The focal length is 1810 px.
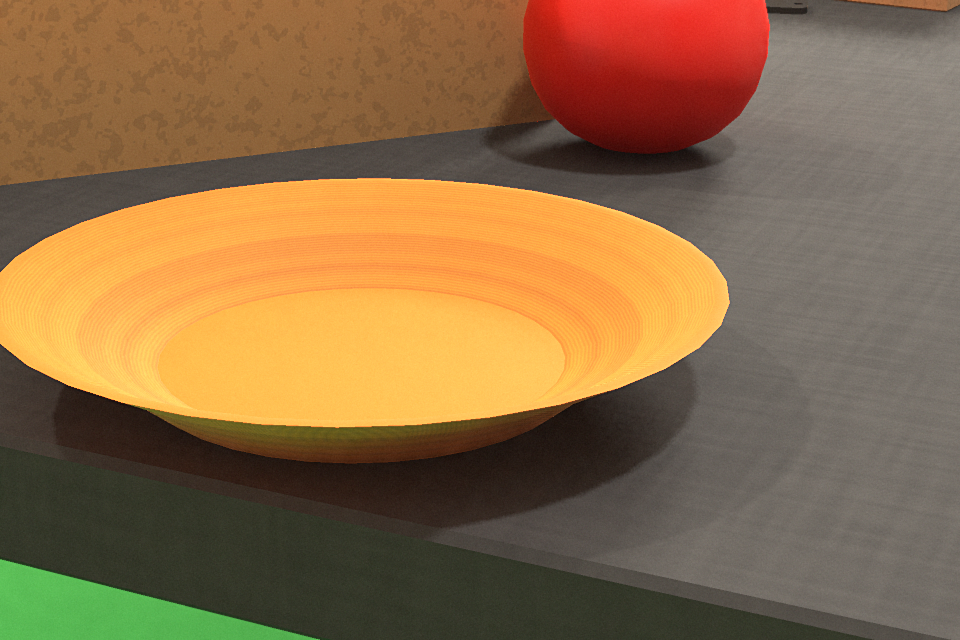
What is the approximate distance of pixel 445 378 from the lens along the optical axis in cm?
39.1

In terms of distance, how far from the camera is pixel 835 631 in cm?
30.4

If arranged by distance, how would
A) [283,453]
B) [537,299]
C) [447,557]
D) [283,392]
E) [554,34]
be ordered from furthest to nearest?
1. [554,34]
2. [537,299]
3. [283,392]
4. [283,453]
5. [447,557]

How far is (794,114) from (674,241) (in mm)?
223

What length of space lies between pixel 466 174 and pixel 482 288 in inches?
4.79

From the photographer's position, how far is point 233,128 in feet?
1.87

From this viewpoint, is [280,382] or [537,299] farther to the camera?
[537,299]

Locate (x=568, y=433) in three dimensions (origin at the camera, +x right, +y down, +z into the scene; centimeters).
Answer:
(1.8, 2.3, 37.4)

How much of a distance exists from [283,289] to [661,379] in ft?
0.32

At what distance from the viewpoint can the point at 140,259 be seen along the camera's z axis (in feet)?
1.42

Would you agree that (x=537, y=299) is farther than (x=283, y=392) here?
Yes

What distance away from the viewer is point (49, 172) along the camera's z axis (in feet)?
1.79

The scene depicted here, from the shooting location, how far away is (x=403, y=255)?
1.485 feet

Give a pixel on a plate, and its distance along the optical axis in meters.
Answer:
[359, 312], 0.429 meters

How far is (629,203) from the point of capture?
52.9 cm

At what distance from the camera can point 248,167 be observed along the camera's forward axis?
562 millimetres

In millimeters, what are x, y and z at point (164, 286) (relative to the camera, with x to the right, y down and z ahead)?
(-75, -8, 428)

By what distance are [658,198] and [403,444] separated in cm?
20.6
